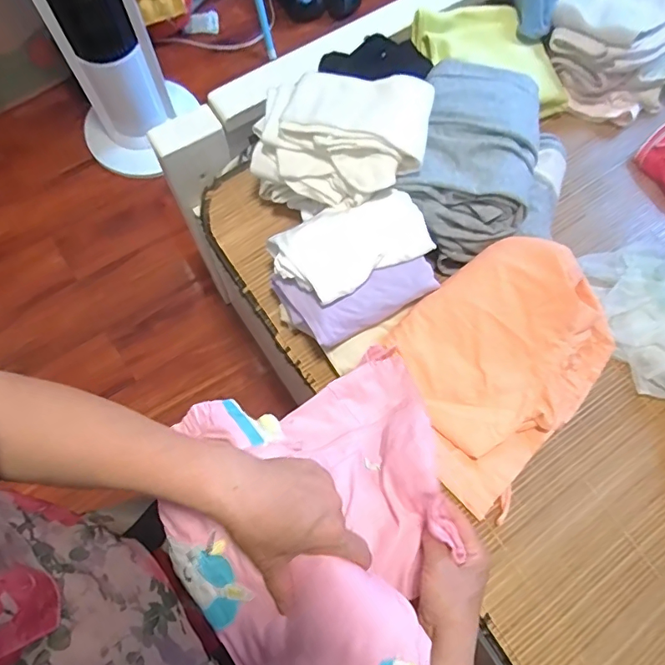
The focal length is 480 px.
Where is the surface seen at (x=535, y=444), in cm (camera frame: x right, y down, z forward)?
(25.7, 14.5, 59.2)

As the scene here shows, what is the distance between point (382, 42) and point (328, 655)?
77.3 centimetres

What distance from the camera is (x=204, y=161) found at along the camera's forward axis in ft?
2.483

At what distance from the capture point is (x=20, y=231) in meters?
1.202

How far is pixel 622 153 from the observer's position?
2.636 ft

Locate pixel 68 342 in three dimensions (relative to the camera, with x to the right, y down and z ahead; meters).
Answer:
(-0.599, 0.034, 1.115)

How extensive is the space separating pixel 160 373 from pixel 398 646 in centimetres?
86.8

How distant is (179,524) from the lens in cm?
40.7

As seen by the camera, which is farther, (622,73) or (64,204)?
(64,204)

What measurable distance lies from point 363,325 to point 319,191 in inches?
7.35

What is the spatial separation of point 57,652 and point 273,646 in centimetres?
19.1

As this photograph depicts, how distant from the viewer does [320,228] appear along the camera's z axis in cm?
63.0

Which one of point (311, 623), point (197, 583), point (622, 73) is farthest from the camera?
point (622, 73)

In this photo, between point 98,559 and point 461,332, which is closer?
point 98,559

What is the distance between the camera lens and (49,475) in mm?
324

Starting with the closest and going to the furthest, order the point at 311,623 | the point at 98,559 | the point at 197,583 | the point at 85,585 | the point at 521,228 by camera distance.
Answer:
the point at 85,585 → the point at 98,559 → the point at 311,623 → the point at 197,583 → the point at 521,228

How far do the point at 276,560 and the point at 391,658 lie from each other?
0.115 meters

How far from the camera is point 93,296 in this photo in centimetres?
115.8

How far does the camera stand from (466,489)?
54.9 centimetres

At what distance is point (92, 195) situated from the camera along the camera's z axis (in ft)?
4.054

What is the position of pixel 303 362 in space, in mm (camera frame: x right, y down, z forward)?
(-39, 46, 662)

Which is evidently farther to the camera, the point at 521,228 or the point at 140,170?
the point at 140,170

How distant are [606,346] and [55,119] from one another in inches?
57.51
